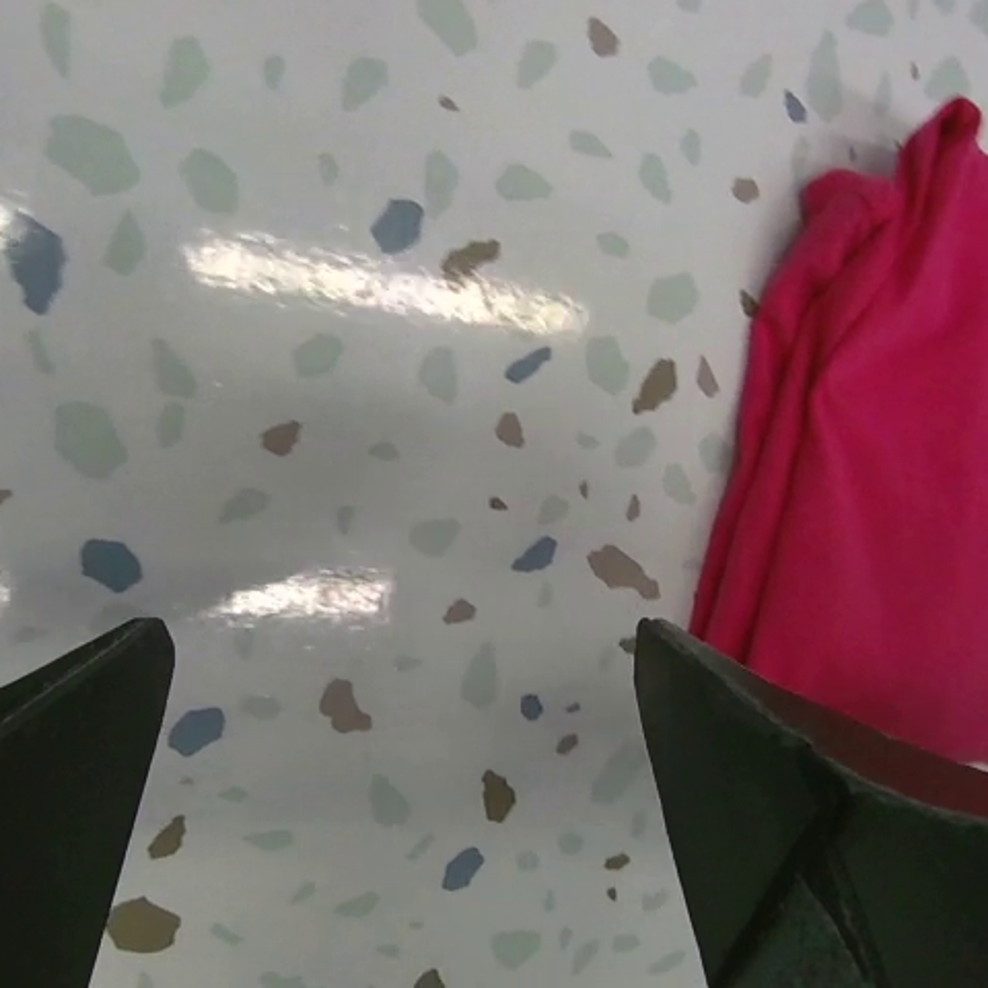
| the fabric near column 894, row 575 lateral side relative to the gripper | right |
